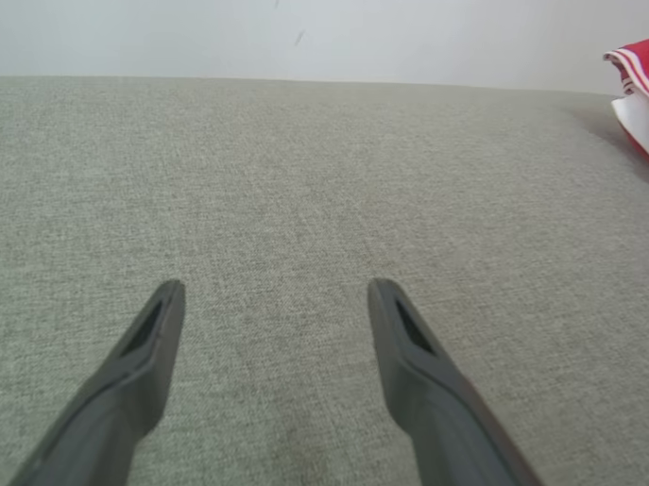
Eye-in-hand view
- the spot at pixel (209, 111) distance from lens: 27.5 cm
- est. distance the spot at pixel (500, 345) to the spot at pixel (252, 380): 9.1 cm
- the spot at pixel (252, 380) depth: 13.7 cm
